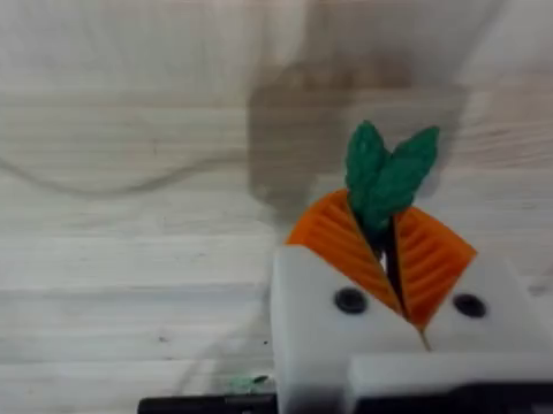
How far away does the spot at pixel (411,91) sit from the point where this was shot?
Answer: About 21 cm
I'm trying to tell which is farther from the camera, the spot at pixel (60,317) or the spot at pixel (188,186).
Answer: The spot at pixel (60,317)
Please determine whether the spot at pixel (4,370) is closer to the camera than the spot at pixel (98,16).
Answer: No
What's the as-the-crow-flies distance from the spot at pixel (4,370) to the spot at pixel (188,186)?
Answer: About 23 cm
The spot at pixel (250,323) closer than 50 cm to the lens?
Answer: Yes
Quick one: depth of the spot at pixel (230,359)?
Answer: About 32 cm
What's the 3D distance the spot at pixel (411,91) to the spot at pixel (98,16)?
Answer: About 15 cm
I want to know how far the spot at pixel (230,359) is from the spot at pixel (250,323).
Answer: About 4 cm
